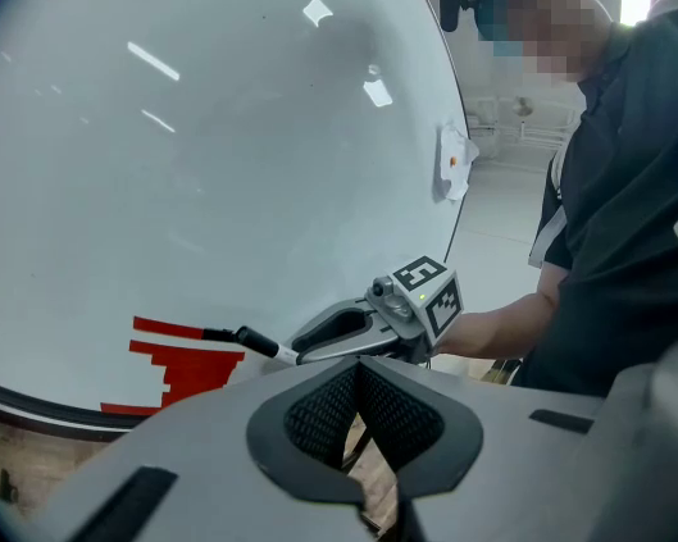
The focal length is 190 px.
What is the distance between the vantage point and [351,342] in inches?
7.13

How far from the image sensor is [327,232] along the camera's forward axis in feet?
0.73

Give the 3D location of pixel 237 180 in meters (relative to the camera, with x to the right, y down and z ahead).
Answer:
(-0.082, -0.072, 0.138)

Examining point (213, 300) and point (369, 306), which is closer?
point (213, 300)

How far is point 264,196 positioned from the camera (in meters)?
0.16

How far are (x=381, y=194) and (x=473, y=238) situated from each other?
2210 millimetres

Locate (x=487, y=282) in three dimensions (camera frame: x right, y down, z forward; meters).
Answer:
(1.548, 0.139, 1.698)

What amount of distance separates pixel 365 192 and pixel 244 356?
246 millimetres

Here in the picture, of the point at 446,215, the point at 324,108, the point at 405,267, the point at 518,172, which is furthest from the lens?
the point at 518,172

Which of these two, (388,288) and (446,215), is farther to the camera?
(446,215)

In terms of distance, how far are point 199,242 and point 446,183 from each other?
49.8 cm

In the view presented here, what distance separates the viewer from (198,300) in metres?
0.14

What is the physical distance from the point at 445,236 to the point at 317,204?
53.8cm

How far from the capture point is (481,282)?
1742 millimetres

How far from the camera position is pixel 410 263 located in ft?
0.76

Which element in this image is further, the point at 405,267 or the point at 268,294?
the point at 405,267

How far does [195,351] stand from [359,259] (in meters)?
0.23

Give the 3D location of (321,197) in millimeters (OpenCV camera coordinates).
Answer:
(-20, -79, 201)

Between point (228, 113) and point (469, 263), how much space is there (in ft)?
7.64

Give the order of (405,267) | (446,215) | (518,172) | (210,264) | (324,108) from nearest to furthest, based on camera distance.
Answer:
(210,264), (324,108), (405,267), (446,215), (518,172)

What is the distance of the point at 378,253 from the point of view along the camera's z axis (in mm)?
313

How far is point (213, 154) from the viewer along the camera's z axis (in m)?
0.12

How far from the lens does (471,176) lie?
6.807 ft
